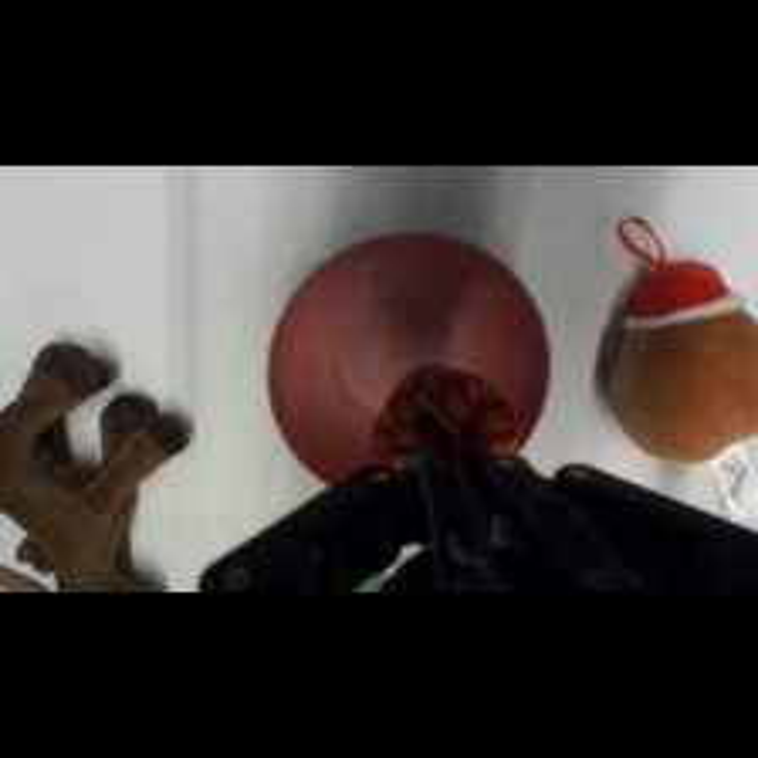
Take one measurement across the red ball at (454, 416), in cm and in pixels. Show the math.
Actual size: about 5.2 cm
Edges: (380, 416), (512, 416)
Apparent size = 512 - 380 = 132 px
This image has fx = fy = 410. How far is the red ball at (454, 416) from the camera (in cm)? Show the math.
Distance = focal length * actual size / apparent size = 410 * 5.2 / 132 = 16.2 cm
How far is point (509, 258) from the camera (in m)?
0.294
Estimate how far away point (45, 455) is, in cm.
29.3
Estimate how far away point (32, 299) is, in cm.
29.4
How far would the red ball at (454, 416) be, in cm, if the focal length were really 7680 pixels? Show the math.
Distance = focal length * actual size / apparent size = 7680 * 5.2 / 132 = 302.5 cm
